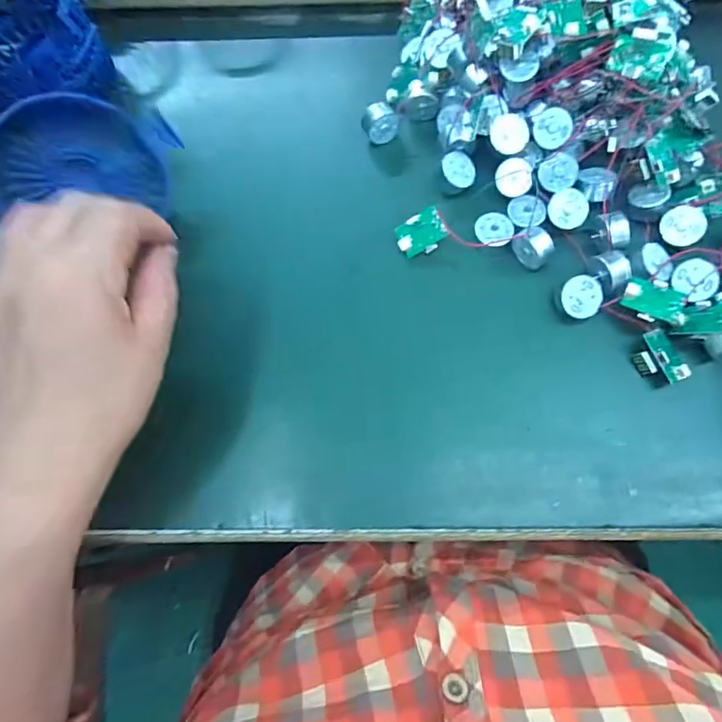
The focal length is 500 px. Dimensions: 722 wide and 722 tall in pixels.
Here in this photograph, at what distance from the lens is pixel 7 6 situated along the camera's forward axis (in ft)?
1.24

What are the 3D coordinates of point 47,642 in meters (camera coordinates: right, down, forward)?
(-0.135, 0.123, 0.246)

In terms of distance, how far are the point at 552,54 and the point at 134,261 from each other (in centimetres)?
27.2

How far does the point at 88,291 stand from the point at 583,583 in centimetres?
30.8

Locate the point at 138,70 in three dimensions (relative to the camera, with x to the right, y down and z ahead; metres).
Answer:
(-0.182, -0.245, 0.429)

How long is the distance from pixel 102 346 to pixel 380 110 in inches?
8.99

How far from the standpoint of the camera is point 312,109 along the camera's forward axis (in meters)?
0.36

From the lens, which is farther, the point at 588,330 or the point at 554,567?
the point at 554,567

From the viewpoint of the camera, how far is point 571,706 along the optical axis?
0.752ft

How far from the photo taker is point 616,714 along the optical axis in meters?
0.22

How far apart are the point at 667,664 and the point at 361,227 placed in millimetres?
293

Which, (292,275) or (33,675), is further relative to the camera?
(292,275)

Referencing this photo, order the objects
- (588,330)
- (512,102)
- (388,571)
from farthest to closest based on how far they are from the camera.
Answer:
(388,571) > (512,102) > (588,330)

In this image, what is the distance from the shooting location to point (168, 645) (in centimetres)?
93.4

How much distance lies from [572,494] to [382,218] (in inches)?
8.11

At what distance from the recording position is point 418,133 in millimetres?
338

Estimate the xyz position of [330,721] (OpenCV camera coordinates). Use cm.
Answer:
(-1.1, 16.7, 24.6)

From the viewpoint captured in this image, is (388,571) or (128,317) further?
(388,571)

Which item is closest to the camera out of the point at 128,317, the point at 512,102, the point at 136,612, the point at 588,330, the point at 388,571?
the point at 128,317

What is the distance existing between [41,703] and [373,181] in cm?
32.6

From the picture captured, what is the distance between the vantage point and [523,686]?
0.796ft

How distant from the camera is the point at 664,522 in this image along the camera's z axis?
0.24m

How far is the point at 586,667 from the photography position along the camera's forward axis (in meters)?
0.24
